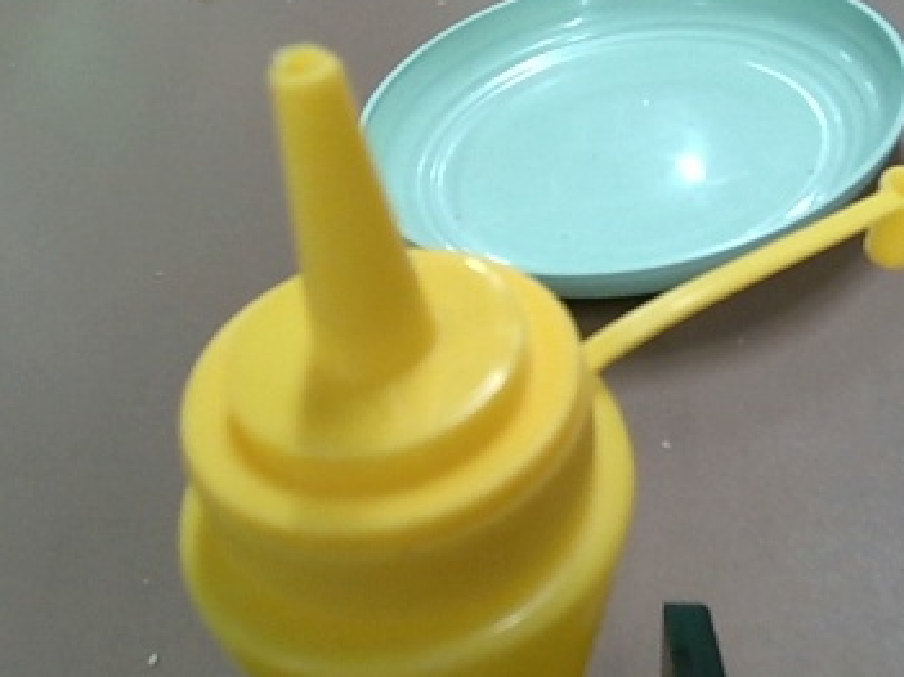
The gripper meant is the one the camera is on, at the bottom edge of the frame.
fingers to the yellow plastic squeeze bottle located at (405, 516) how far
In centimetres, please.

Approximately 9.8 centimetres.

